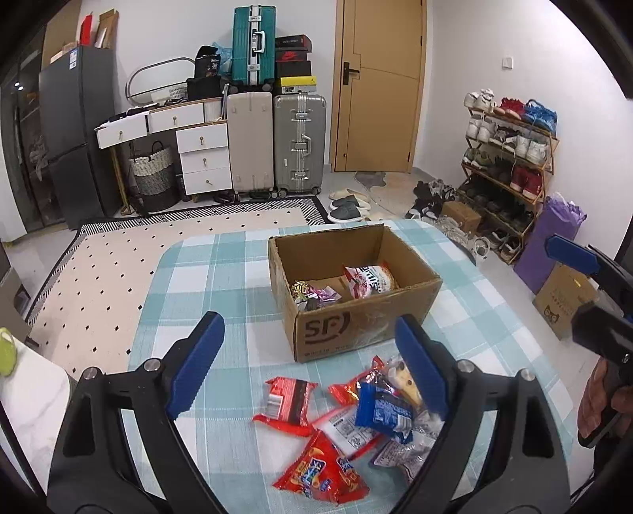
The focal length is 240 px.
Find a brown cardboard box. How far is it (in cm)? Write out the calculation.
Location: (315, 257)
Opposite edges: (341, 228), (372, 343)
Size in the image = √((372 − 341)² + (343 − 228)²) = 119 px
Physical size ≈ 22.8 cm
Distance = focal length × physical size / size in the image = 240 × 22.8 / 119 = 46.0 cm
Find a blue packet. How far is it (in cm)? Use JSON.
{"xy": [385, 412], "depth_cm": 24.8}
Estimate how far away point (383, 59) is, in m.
1.979
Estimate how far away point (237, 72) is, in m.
1.480
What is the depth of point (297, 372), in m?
0.366
